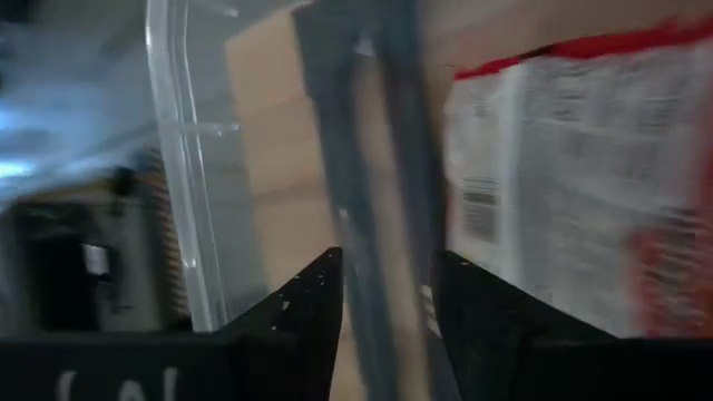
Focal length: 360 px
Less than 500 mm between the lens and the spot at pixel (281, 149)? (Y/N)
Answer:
Y.
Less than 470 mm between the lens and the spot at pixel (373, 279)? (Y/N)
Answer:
Y.
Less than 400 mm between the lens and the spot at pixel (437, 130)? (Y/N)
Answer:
Y.
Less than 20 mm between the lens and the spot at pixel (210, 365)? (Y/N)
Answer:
N.
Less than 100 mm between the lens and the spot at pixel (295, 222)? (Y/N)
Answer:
N.
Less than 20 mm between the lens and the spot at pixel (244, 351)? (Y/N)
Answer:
N.
